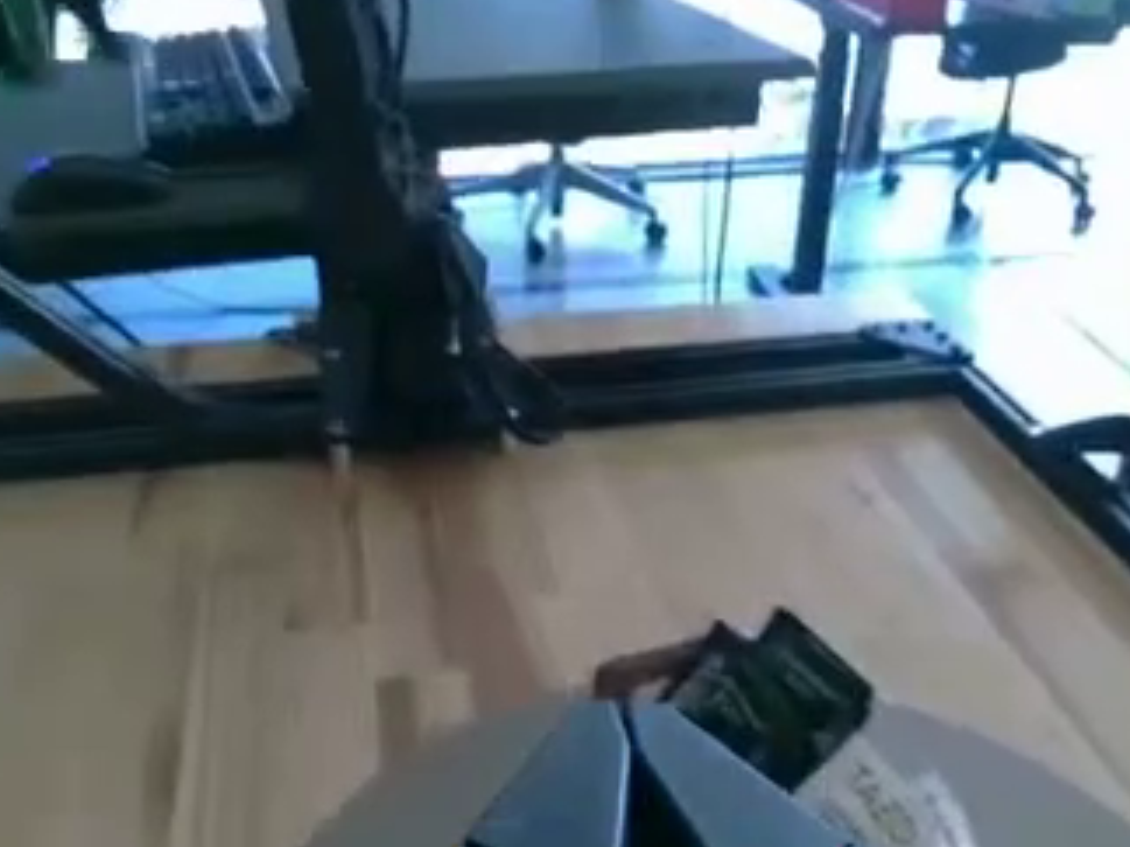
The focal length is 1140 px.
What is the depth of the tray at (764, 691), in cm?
44.2
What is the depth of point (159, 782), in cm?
48.8
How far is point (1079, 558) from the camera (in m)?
0.625
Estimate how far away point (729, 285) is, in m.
3.039
